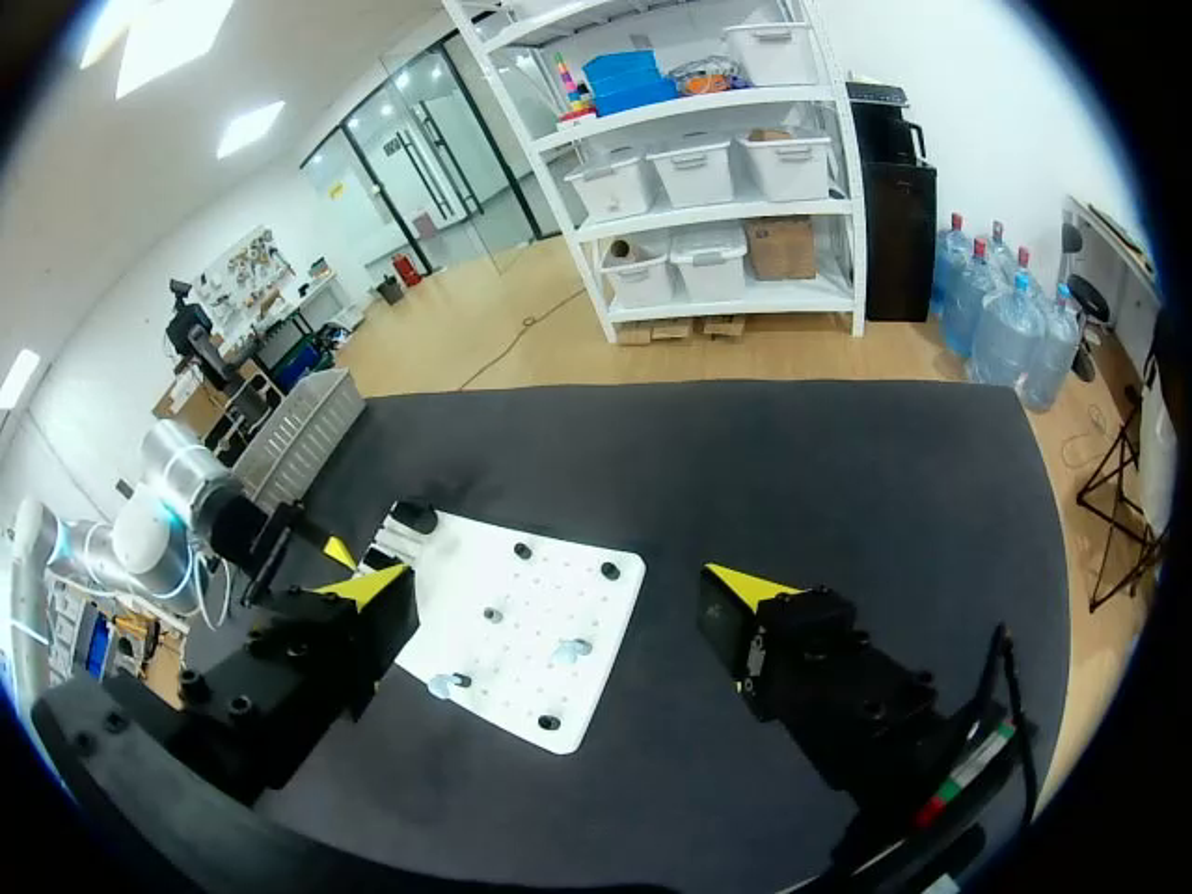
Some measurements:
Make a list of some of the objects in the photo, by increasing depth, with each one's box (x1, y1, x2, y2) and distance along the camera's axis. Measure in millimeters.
white perforated board: [372, 512, 644, 754]; 272 mm
gray plastic basket: [233, 369, 365, 512]; 520 mm
white storage bin: [736, 134, 831, 201]; 890 mm
white storage bin: [646, 132, 734, 209]; 1082 mm
white metal shelf: [576, 181, 855, 242]; 1087 mm
white storage bin: [564, 147, 657, 220]; 1241 mm
white metal shelf: [607, 263, 853, 324]; 1276 mm
cardboard box: [745, 216, 818, 279]; 1305 mm
white storage bin: [670, 222, 747, 302]; 1339 mm
white storage bin: [600, 238, 676, 307]; 1531 mm
red fire extinguisher: [393, 253, 423, 287]; 3968 mm

